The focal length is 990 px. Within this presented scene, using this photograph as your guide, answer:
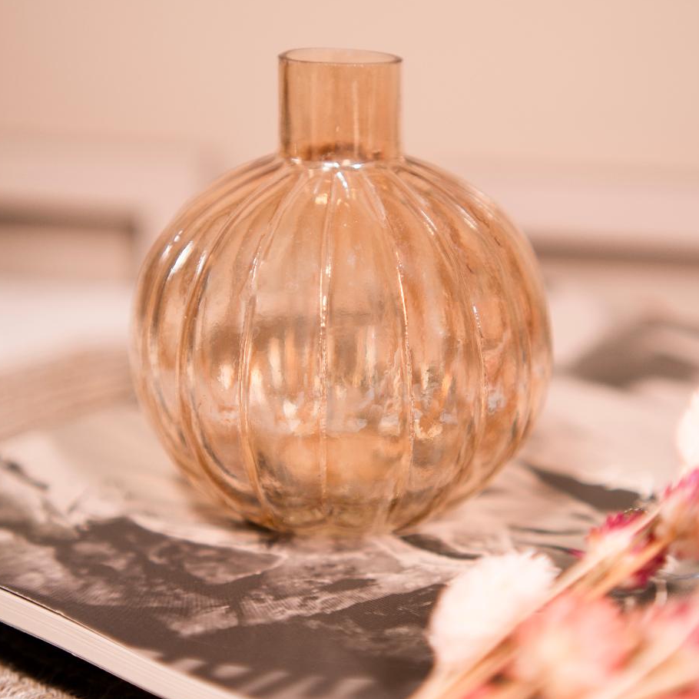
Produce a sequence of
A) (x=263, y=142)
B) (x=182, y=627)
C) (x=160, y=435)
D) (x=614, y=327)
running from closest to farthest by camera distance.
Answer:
(x=182, y=627), (x=160, y=435), (x=614, y=327), (x=263, y=142)

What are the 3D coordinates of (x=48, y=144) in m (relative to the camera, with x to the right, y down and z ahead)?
(-0.19, -0.13, 0.64)

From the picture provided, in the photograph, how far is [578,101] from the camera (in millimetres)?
572

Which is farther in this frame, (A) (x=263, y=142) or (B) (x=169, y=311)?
(A) (x=263, y=142)

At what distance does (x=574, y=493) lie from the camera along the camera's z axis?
0.35 metres

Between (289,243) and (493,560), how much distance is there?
0.11 metres

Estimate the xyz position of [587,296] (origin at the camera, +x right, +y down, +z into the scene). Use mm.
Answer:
(132, -29, 546)

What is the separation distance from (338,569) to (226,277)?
92mm

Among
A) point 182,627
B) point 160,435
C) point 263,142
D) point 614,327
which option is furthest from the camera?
point 263,142

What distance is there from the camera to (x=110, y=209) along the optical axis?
634 millimetres

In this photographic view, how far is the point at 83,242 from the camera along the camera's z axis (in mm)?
669

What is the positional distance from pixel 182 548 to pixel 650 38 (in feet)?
1.32

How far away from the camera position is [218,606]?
276 mm

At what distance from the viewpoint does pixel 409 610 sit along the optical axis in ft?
0.89

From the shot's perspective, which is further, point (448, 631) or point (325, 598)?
point (325, 598)

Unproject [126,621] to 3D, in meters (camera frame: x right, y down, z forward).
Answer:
(-0.06, 0.07, 0.27)

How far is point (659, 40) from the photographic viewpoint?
1.81ft

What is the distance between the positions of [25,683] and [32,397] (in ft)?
0.56

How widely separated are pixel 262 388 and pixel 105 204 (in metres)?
0.39

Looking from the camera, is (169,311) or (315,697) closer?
(315,697)

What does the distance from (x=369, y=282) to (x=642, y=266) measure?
36 centimetres

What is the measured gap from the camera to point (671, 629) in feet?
0.70

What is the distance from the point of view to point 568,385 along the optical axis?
1.45 feet
